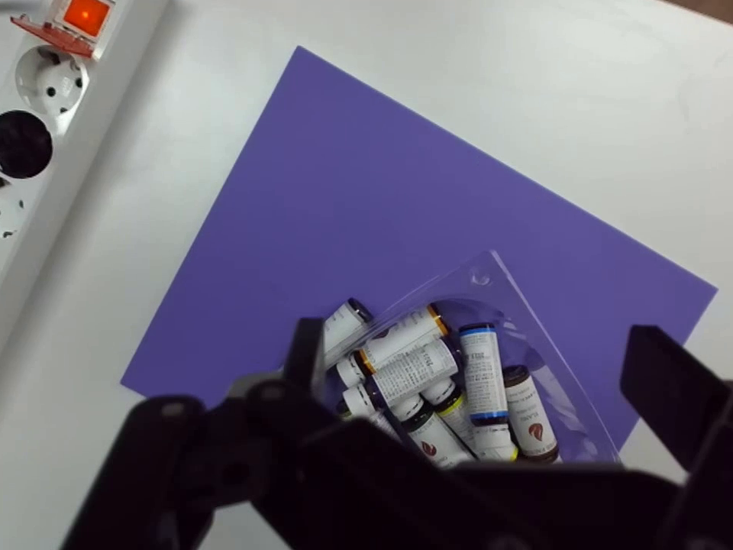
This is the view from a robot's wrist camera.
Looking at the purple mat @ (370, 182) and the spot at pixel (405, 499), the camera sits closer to the spot at pixel (405, 499).
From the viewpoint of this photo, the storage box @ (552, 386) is 372 millimeters away.
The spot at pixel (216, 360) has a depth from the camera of 386 millimeters.
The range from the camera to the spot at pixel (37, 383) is 389 millimeters.
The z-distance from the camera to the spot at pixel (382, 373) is 351 millimeters.
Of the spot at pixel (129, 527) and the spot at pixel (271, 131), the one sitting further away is the spot at pixel (271, 131).
